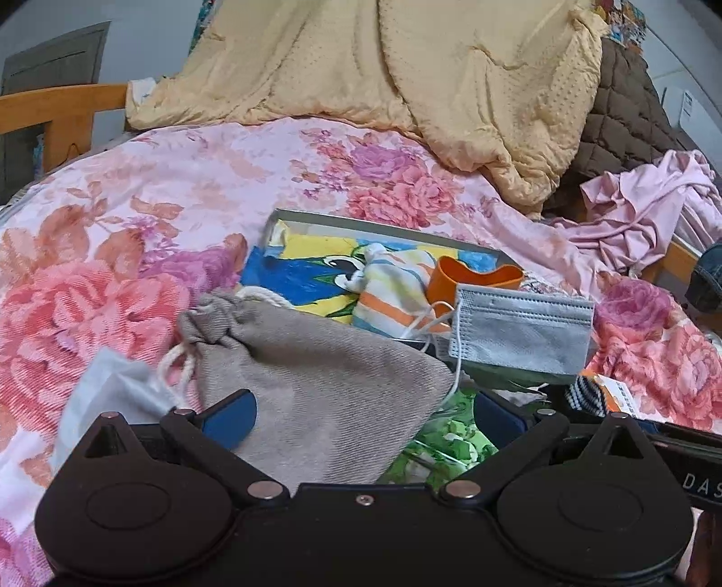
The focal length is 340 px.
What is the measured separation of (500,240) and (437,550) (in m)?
0.615

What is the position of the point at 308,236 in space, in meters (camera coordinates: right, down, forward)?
(-0.074, -0.098, 0.430)

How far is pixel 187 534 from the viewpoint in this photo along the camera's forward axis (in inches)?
1.65

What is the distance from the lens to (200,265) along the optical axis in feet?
0.802

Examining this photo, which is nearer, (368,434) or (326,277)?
(368,434)

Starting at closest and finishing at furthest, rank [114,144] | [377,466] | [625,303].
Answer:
[377,466] < [625,303] < [114,144]

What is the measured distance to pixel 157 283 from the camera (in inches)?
7.95

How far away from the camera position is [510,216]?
1.961 ft

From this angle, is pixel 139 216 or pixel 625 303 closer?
pixel 139 216

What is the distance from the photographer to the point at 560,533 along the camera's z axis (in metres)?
0.042

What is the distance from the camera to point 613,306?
1.353ft

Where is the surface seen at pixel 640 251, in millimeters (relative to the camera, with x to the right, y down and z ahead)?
(512, -112, 467)

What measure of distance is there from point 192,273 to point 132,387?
0.483 feet

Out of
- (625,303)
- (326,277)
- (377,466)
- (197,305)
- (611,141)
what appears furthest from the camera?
(611,141)

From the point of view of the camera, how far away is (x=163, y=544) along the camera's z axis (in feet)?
0.125

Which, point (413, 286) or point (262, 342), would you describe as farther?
point (413, 286)

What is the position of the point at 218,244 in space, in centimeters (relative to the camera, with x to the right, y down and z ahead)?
(-13.8, -6.3, 29.1)

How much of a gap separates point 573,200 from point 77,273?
952 millimetres

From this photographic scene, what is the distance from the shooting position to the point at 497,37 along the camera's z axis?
0.743 meters

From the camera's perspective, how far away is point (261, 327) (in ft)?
0.549

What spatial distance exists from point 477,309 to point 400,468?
0.096m

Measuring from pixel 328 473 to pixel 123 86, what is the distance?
760mm

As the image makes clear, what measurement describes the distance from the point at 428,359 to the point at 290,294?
0.629 ft
